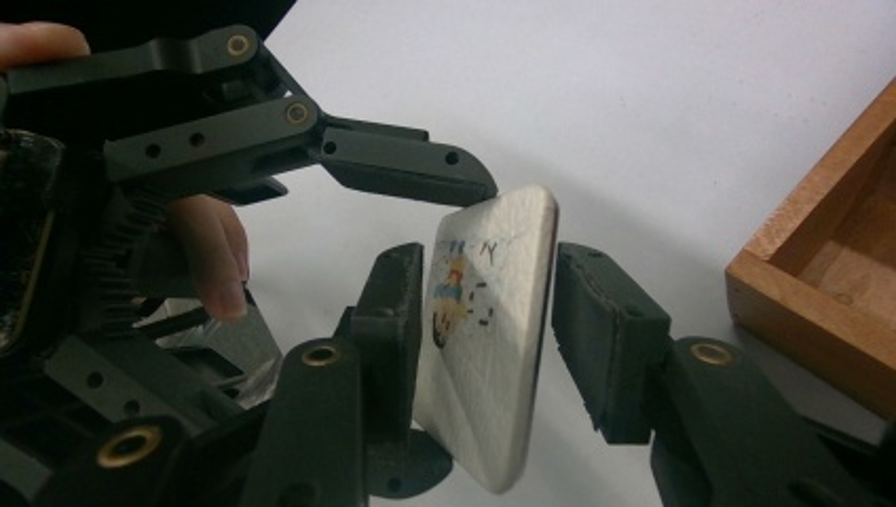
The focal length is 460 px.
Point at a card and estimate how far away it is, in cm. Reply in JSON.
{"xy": [493, 252], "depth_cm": 8.7}
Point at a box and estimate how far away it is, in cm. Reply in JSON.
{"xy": [804, 292], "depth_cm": 10.9}
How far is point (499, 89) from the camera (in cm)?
26.6
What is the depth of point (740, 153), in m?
0.180
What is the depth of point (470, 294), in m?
0.091
